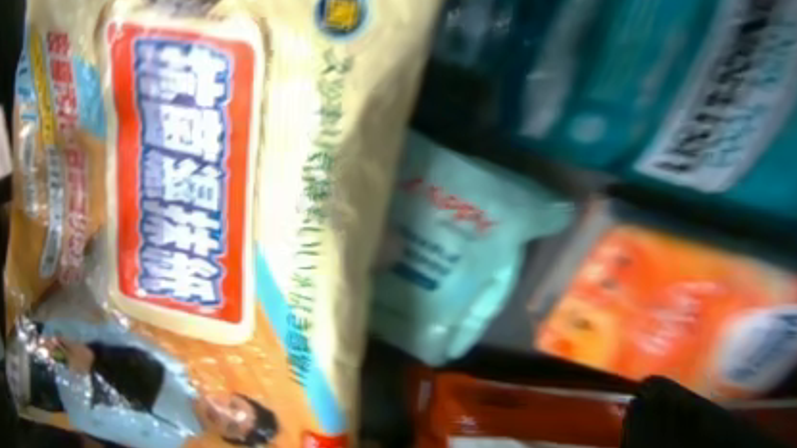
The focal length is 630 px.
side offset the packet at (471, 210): 4.8 cm right.
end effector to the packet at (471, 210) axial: 9.7 cm.
